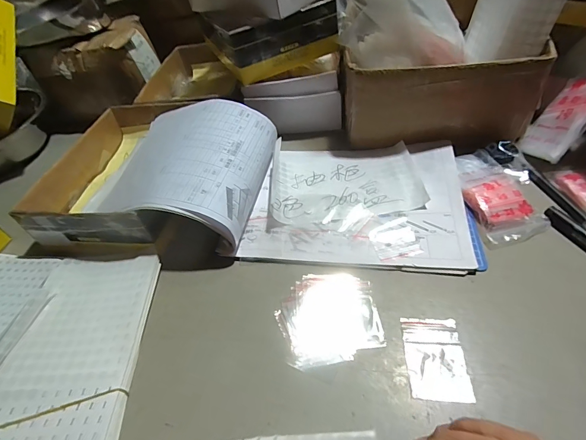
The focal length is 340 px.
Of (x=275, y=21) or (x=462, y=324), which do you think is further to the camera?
(x=275, y=21)

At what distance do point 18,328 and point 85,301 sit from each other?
64 mm

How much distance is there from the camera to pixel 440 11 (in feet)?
1.44

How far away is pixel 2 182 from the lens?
581mm

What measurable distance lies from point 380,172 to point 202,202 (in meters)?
0.25

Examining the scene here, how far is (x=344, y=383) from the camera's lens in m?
0.30

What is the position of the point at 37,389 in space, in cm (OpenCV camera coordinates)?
(-23.0, 15.2, 30.3)

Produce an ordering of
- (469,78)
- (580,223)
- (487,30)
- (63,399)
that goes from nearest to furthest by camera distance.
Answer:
(63,399), (580,223), (469,78), (487,30)

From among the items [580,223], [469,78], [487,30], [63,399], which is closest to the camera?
[63,399]

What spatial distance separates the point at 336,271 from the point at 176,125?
0.31 metres

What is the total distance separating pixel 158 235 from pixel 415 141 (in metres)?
0.38

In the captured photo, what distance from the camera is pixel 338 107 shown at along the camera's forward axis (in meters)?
0.54

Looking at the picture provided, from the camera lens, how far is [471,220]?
389mm

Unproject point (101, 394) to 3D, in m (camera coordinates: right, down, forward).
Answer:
(-0.168, 0.153, 0.294)

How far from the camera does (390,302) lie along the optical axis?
0.33 metres

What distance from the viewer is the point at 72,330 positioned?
348 millimetres

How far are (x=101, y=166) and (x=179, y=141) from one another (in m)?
0.19

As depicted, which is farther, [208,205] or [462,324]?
[208,205]

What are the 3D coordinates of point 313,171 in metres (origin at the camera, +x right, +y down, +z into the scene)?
(0.030, -0.071, 0.491)

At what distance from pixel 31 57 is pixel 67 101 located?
86mm

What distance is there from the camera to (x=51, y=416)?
28.7cm

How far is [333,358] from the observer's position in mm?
307

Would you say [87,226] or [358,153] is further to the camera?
[358,153]
